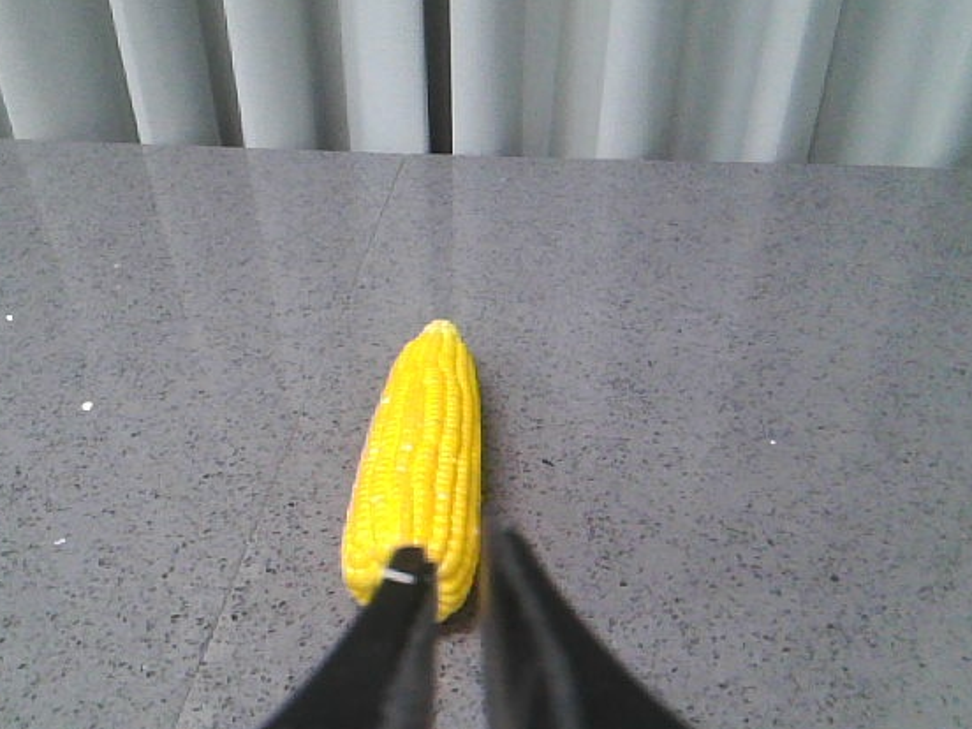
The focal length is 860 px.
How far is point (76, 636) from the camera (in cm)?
32.6
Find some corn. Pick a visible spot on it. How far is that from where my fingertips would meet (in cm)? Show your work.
Where the fingertips would meet: pixel (469, 606), depth ≈ 11.7 cm
Corn: pixel (414, 495), depth ≈ 31.9 cm
Ahead = object depth − fingertip depth = 31.9 − 11.7 = 20.2 cm
Right of the fingertips ≈ -1.5 cm
Down from the fingertips ≈ 1.5 cm
Total distance = √(ahead² + right² + down²) = √(20.2² + (-1.5)² + 1.5²) = 20.3 cm
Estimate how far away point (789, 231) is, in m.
0.573
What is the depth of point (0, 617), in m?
0.333
